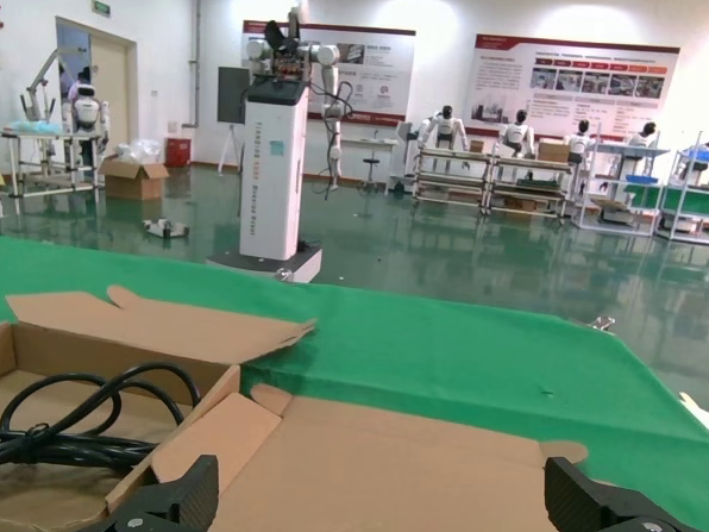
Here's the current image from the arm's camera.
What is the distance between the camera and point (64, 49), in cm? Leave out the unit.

515.1

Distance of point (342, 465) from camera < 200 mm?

no

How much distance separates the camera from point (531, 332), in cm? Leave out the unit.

68.2

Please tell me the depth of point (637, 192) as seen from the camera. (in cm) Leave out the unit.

553.8

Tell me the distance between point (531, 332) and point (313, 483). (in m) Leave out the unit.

0.453

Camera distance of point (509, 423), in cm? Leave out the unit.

46.1

